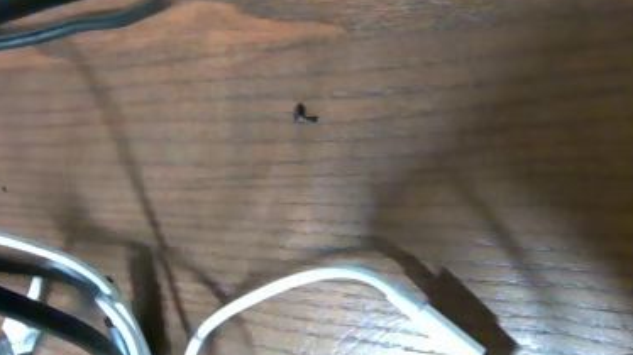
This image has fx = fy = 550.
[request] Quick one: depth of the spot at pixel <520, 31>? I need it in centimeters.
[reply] 11.4 cm
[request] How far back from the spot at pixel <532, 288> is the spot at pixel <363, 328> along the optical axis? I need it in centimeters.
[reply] 2.2 cm
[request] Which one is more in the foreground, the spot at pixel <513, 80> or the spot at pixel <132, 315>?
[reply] the spot at pixel <513, 80>
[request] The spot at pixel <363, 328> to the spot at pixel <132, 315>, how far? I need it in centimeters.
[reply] 7.6 cm
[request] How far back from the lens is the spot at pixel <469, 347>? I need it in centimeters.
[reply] 11.9 cm
